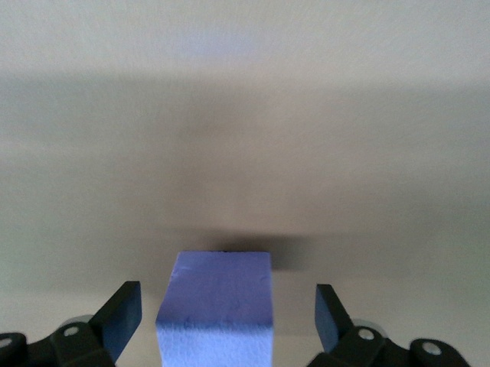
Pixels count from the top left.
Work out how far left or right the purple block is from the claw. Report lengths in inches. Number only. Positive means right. -0.2
